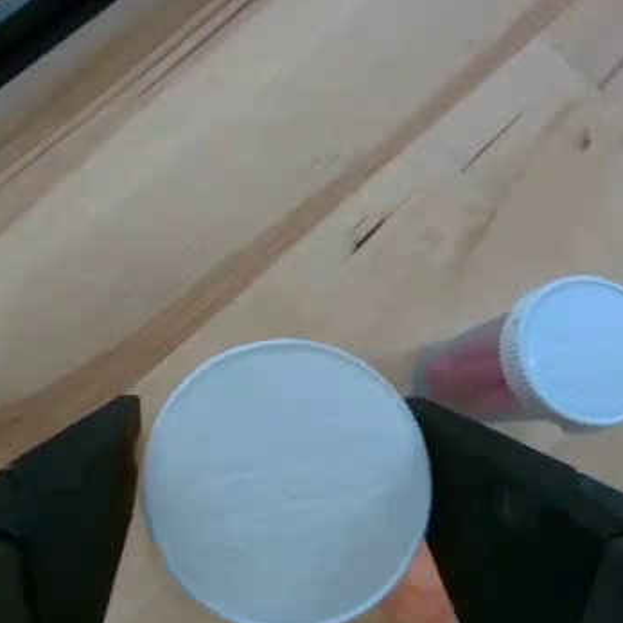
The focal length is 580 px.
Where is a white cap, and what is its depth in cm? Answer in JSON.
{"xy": [580, 336], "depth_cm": 10.0}
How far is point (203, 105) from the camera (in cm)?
17.5
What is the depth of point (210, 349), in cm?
16.1
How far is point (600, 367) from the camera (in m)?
0.099
